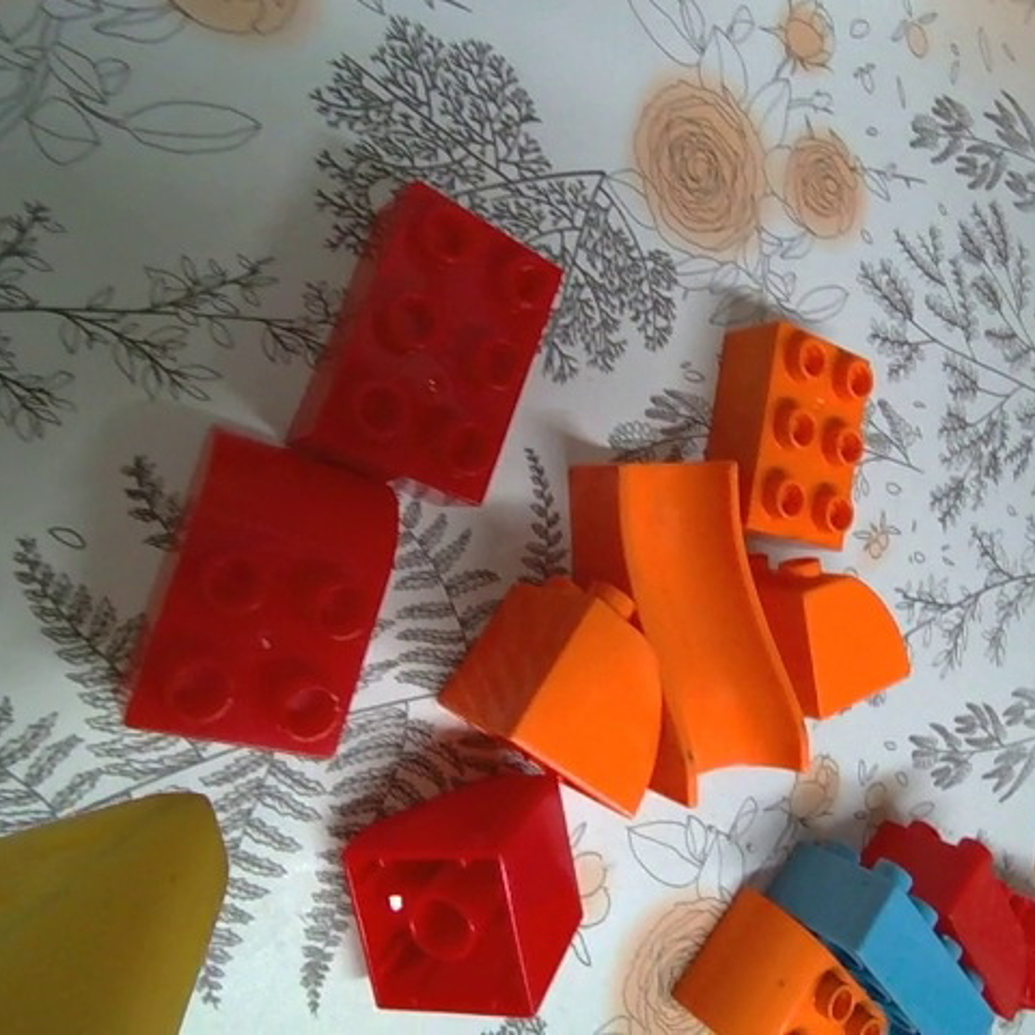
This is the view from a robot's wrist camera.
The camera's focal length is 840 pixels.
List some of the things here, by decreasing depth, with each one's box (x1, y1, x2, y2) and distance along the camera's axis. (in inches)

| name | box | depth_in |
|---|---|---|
| red toy block | [862, 822, 1026, 1018] | 8.4 |
| orange toy block | [673, 886, 888, 1035] | 7.7 |
| blue toy block | [765, 843, 994, 1035] | 7.6 |
| orange toy block | [705, 321, 873, 548] | 7.5 |
| orange toy block | [748, 554, 910, 718] | 7.2 |
| orange curved slide block | [569, 461, 809, 806] | 6.9 |
| red toy block | [343, 774, 582, 1018] | 5.7 |
| orange toy block | [440, 578, 662, 815] | 5.7 |
| red toy block | [289, 183, 561, 502] | 5.6 |
| red toy block | [125, 429, 399, 757] | 5.0 |

